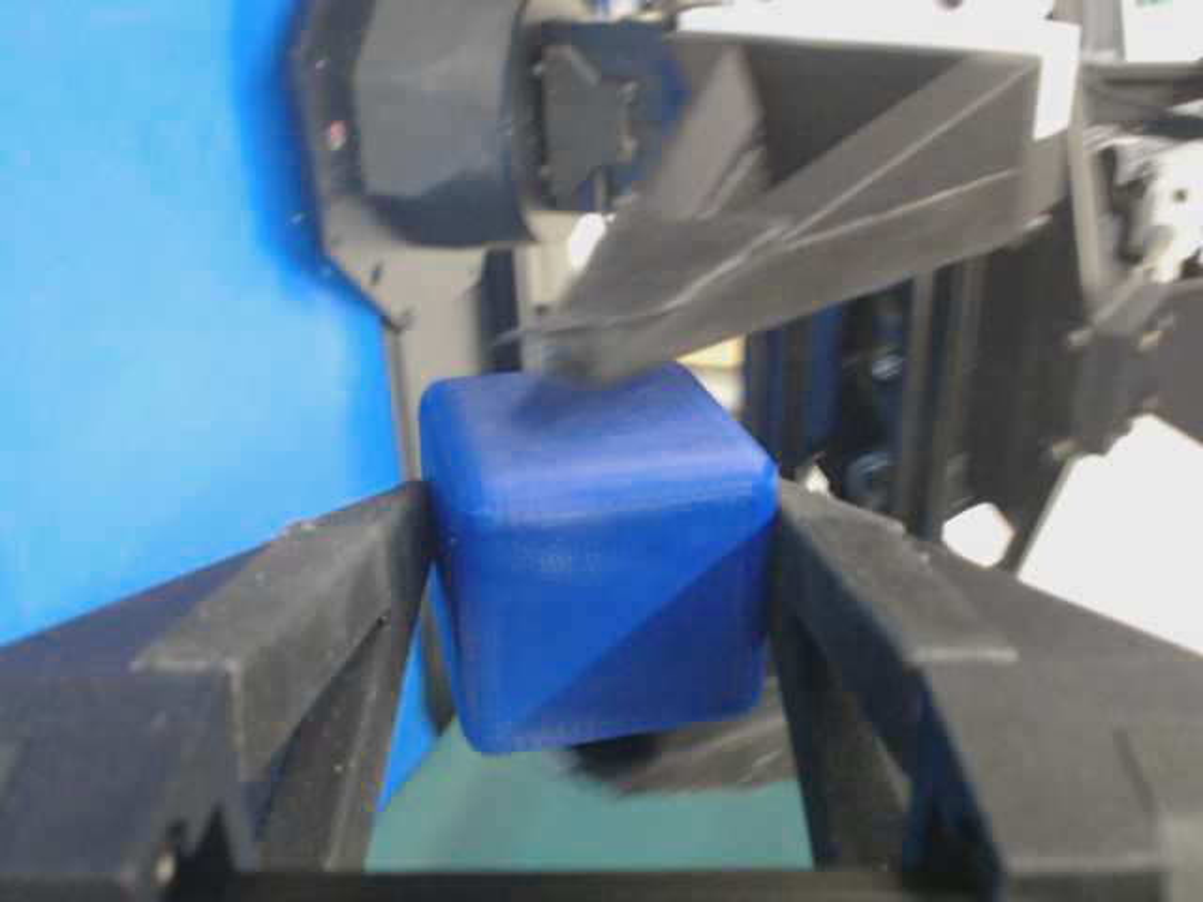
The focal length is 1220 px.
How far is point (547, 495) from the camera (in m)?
0.131
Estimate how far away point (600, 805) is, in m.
0.715
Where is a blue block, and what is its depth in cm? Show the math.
Position in the image: (604, 515)
Opposite edges: (440, 570), (767, 537)
Size in the image = sqrt((767 - 440)^2 + (570 - 537)^2) = 329 px
Real size ≈ 3.7 cm
Distance from the camera = focal length * real size / size in the image = 1220 * 3.7 / 329 = 13.7 cm
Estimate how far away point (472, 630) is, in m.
0.137
